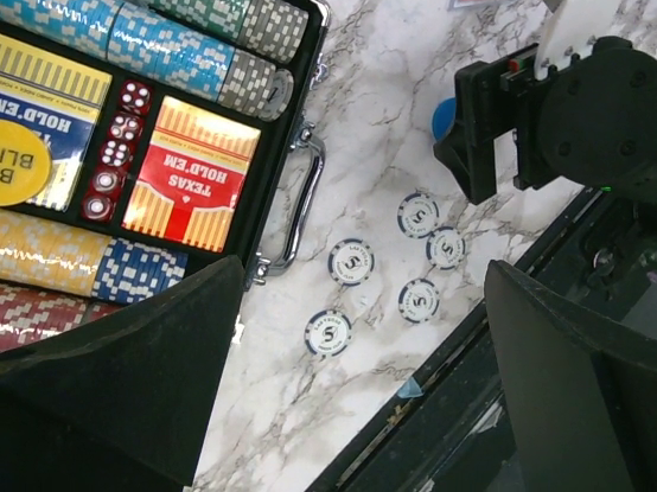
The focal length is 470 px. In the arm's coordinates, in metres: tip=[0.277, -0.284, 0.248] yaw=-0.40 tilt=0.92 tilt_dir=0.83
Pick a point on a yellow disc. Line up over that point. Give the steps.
Yellow disc: at (25, 154)
Where the gripper would land: (263, 233)
Gap right in the image ≈ -0.137 m
Gap up in the image ≈ 0.050 m
Image right, in the arm's axes = (cos(yaw), sin(yaw)) = (cos(-0.40), sin(-0.40)) = (0.921, -0.389)
Image up, in the arm's axes = (-sin(yaw), cos(yaw)) = (0.389, 0.921)
Move = gap right × image right + gap up × image up = -0.137 × (0.921, -0.389) + 0.050 × (0.389, 0.921) = (-0.107, 0.099) m
Target = tip + move = (0.277, -0.284) + (-0.107, 0.099) = (0.170, -0.185) m
Distance to move = √((-0.107)² + 0.099²) = 0.146 m
Lined up before moving (within 0.02 m)? 0.146 ≥ 0.02, so no
